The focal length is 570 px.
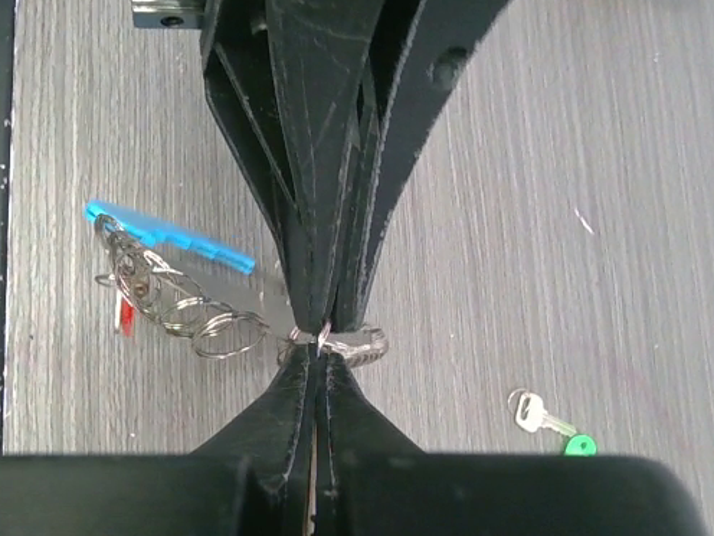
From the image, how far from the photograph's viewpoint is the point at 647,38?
1.593 ft

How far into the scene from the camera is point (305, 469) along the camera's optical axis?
71 millimetres

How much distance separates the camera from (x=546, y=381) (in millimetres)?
384

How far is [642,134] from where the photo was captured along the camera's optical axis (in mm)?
464

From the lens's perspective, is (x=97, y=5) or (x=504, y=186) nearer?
(x=97, y=5)

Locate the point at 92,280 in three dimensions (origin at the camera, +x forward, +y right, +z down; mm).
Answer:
(275, -132, 6)

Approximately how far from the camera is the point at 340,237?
138mm

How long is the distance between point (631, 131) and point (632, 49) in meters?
0.07

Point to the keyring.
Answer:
(183, 304)

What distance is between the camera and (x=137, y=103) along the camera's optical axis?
11.78 inches

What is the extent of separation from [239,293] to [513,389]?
19.1 cm

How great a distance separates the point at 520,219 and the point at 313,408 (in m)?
0.33

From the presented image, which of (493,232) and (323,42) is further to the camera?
(493,232)

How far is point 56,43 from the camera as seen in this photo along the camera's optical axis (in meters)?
0.29

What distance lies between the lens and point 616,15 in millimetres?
474

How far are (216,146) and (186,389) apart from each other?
0.439 ft

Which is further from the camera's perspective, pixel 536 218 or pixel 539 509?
pixel 536 218

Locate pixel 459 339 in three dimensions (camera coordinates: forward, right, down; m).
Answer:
(0.360, 0.065, 0.045)
